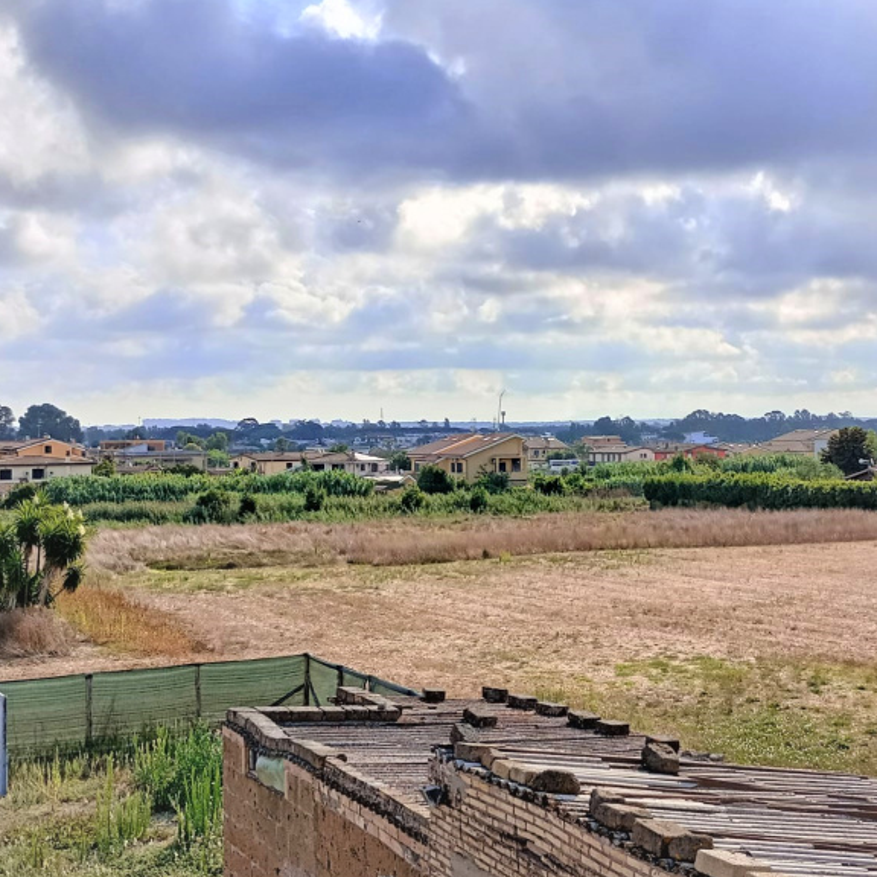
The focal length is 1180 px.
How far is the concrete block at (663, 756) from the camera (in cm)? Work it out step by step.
Endpoints: (641, 758), (679, 758)
Physical span ≈ 22.6 cm
Span in the image = 679 − 641 = 38 px
Distance = focal length × physical span ÷ span in the image = 1180 × 22.6 ÷ 38 = 701.8 cm
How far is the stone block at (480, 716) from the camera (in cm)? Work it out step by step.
Endpoints: (462, 717), (498, 717)
Physical span ≈ 26.6 cm
Span in the image = 498 − 462 = 36 px
Distance = focal length × physical span ÷ span in the image = 1180 × 26.6 ÷ 36 = 871.9 cm
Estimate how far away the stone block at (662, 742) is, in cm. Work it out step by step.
Endpoints: (645, 737), (681, 747)
Physical span ≈ 27.4 cm
Span in the image = √((681 − 645)² + (747 − 737)²) = 37 px
Distance = focal length × physical span ÷ span in the image = 1180 × 27.4 ÷ 37 = 873.8 cm
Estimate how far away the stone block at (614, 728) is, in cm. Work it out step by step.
Endpoints: (595, 727), (630, 727)
Physical span ≈ 27.0 cm
Span in the image = 630 − 595 = 35 px
Distance = focal length × physical span ÷ span in the image = 1180 × 27.0 ÷ 35 = 910.3 cm
